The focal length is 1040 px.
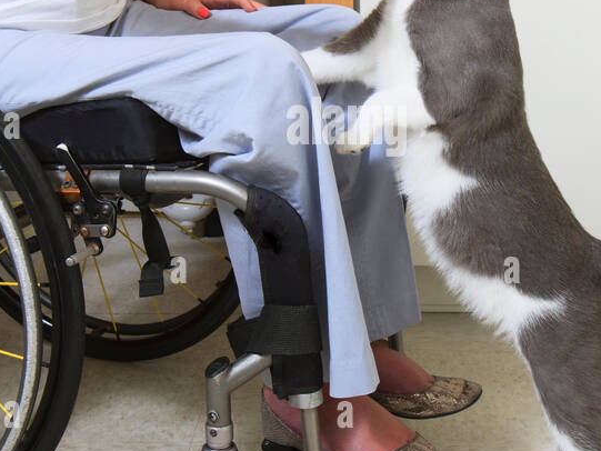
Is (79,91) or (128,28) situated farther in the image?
(128,28)

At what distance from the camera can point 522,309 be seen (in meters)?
1.21

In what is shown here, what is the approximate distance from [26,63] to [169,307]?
0.93 meters

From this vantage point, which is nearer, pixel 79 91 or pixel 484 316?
pixel 79 91

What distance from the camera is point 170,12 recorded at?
1.38 meters

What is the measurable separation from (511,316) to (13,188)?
58 cm

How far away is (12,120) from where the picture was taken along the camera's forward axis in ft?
3.42

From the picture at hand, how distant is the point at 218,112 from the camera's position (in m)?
1.06

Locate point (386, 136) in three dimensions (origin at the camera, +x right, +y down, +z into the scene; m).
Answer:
(0.10, -0.11, 1.22)

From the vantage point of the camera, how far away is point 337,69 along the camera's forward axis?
1269mm

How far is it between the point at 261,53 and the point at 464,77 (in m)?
0.26

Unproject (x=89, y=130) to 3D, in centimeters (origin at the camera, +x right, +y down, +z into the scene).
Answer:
(-22, -10, 108)

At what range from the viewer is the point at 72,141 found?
109cm

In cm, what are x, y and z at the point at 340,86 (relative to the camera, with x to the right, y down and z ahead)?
(5, -18, 131)

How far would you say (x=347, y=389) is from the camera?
1079 mm

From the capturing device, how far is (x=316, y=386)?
3.57 feet

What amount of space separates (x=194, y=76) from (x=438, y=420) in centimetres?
75

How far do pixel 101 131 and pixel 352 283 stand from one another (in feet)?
0.99

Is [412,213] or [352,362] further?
[412,213]

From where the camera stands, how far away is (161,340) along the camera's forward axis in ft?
5.55

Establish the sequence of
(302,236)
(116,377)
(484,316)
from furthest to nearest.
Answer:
(116,377), (484,316), (302,236)

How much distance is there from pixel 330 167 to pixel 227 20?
40 cm

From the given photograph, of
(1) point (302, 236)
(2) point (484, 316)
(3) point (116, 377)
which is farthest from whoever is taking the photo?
(3) point (116, 377)
